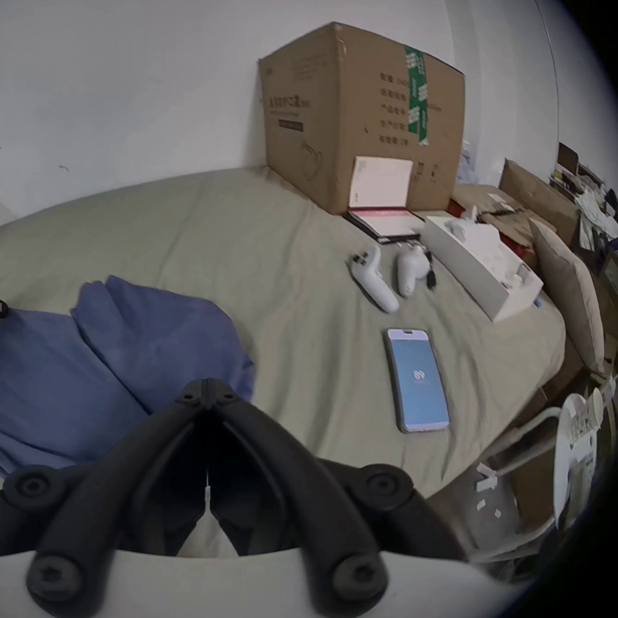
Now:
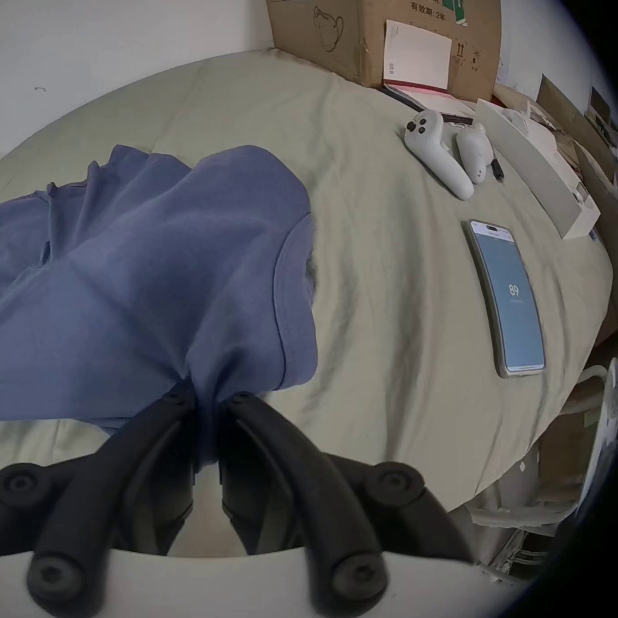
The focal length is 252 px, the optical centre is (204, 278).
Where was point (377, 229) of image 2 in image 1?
[311, 343]
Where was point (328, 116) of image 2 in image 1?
[295, 250]
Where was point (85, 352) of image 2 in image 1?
[114, 407]
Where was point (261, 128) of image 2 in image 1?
[243, 260]
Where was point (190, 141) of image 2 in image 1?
[191, 264]
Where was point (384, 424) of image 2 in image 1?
hidden
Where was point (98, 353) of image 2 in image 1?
[124, 409]
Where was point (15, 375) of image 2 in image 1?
[50, 417]
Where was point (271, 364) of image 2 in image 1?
hidden
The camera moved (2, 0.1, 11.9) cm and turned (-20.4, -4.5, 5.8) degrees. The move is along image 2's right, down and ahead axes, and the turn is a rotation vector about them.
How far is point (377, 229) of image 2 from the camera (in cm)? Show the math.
Same point in image 1: (311, 343)
Lens distortion: too large to triangulate
Depth by eye ≈ 17.5 cm
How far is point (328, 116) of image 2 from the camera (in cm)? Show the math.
Same point in image 1: (295, 250)
Lens distortion: too large to triangulate
Depth by eye ≈ 28.3 cm
